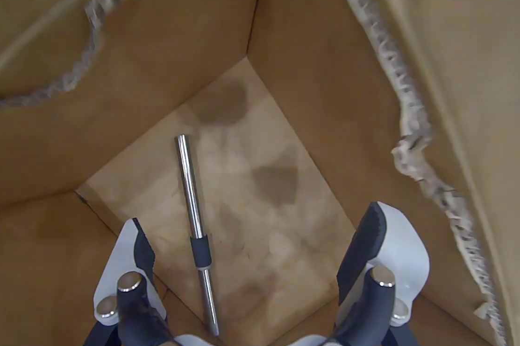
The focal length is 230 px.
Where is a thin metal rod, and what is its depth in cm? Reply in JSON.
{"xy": [194, 224], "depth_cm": 23.2}
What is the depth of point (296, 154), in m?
0.24
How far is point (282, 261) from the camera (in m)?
0.27
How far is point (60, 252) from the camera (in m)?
0.16
